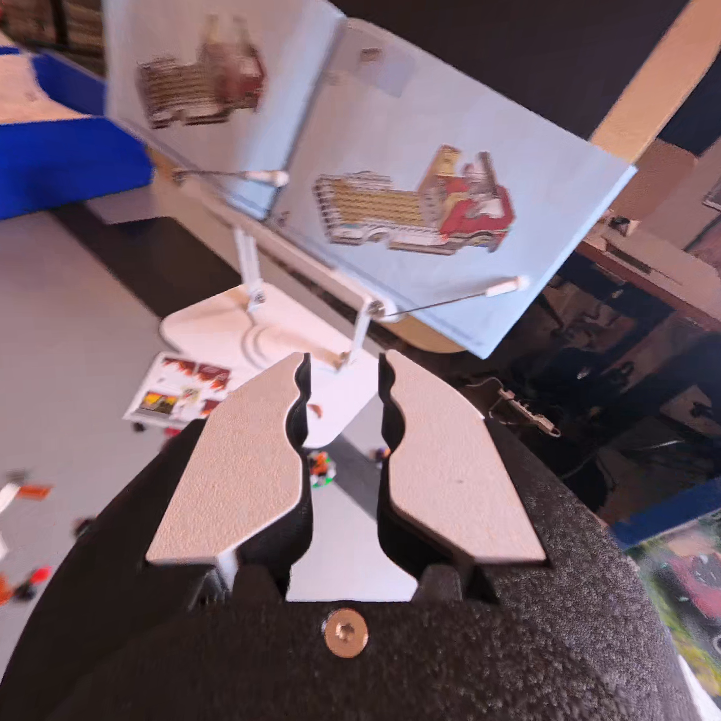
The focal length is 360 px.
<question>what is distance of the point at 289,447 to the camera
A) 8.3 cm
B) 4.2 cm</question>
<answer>A</answer>
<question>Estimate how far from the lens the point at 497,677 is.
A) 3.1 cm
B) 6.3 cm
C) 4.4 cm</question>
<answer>C</answer>
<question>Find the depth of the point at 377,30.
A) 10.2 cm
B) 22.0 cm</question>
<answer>B</answer>
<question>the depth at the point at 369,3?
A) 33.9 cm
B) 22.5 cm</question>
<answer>B</answer>
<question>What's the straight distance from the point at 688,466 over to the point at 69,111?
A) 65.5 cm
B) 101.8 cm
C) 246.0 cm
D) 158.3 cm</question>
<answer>C</answer>
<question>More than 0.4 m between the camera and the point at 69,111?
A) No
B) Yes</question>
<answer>B</answer>
